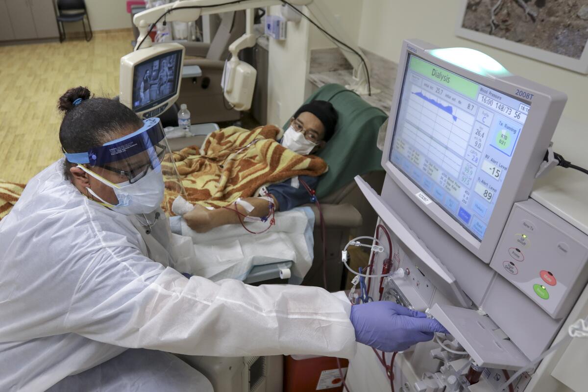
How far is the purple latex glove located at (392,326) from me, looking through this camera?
1.186 metres
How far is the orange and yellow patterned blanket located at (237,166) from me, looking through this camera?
2.063 metres
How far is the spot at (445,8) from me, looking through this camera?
2.063 metres
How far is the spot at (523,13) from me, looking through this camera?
1.734 metres
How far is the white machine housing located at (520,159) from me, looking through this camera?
0.964 metres
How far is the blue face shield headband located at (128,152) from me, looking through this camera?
1.262 metres
